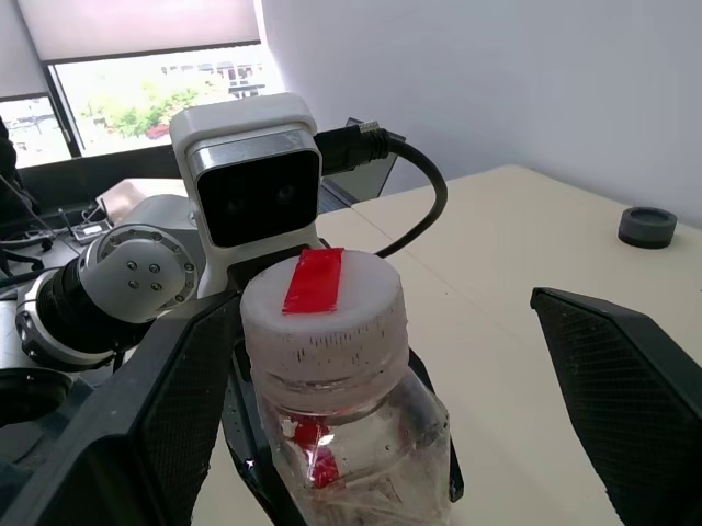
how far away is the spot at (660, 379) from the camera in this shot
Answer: approx. 0.06 m
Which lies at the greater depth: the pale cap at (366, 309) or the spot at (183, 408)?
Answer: the pale cap at (366, 309)
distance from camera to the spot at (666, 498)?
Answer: approx. 0.06 m
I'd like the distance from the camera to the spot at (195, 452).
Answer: approx. 0.07 m
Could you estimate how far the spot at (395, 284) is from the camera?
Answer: approx. 0.10 m
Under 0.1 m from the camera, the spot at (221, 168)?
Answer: no
